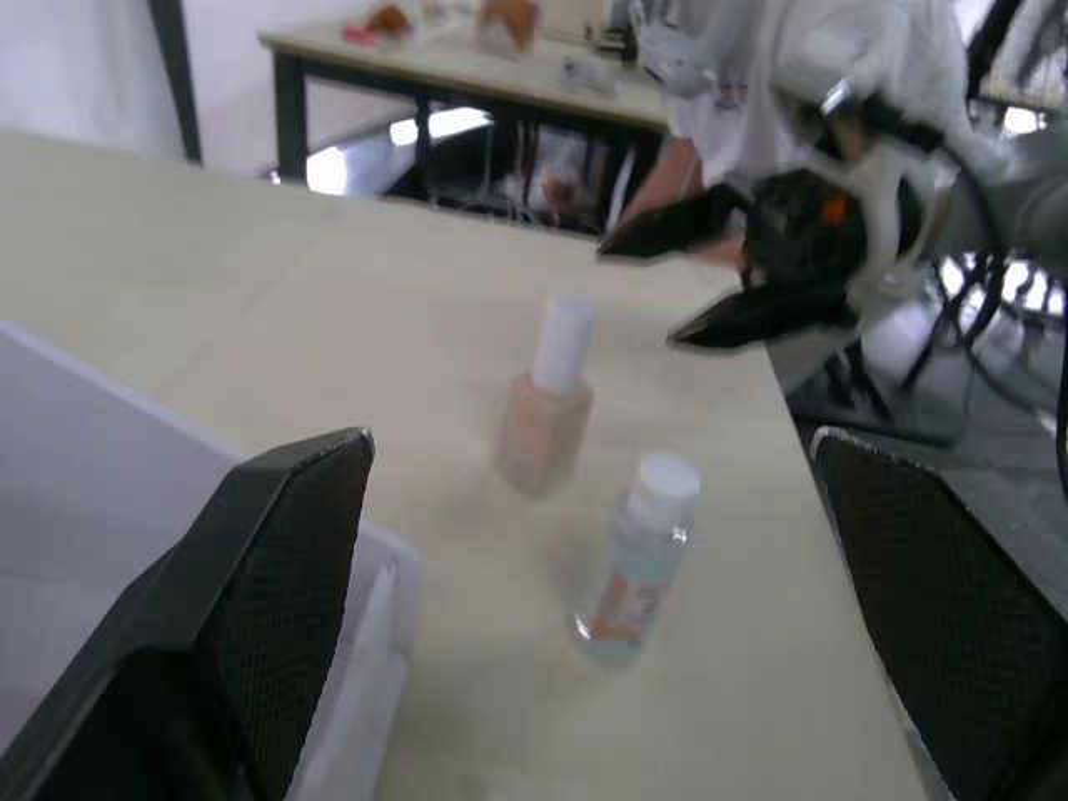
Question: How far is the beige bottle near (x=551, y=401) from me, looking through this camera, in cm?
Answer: 34

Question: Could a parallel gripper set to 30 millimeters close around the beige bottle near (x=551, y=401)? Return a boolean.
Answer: False

